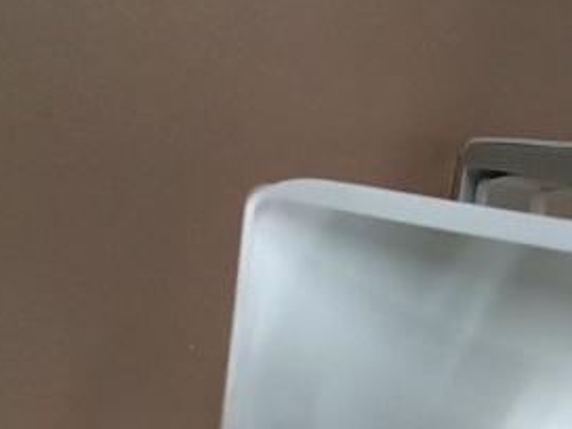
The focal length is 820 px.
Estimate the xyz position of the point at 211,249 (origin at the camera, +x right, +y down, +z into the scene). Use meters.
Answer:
(-0.034, 0.016, 0.378)

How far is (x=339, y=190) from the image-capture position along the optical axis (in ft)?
0.472

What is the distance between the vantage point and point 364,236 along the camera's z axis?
0.157 meters

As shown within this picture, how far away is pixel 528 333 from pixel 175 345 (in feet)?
0.819

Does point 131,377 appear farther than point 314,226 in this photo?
Yes

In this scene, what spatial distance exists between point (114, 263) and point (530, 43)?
0.217m

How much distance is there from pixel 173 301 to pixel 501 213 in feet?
0.876

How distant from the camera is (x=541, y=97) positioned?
0.385m

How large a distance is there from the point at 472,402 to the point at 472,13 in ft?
0.856

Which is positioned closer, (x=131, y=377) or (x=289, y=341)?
(x=289, y=341)

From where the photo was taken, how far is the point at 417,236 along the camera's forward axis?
0.158 m

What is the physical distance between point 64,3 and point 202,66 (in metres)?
0.061

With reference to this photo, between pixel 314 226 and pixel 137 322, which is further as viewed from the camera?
pixel 137 322

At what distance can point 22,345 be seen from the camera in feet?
1.222

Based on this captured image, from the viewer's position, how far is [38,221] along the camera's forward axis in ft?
1.204

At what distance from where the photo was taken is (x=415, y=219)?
0.447 feet

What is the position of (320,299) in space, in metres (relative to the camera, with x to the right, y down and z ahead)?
(0.007, 0.016, 0.156)

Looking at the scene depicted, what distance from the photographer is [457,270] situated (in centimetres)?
15.7

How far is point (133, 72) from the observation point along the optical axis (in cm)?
36.4

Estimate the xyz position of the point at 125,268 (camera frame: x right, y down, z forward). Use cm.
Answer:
(-7.2, 2.5, 37.4)
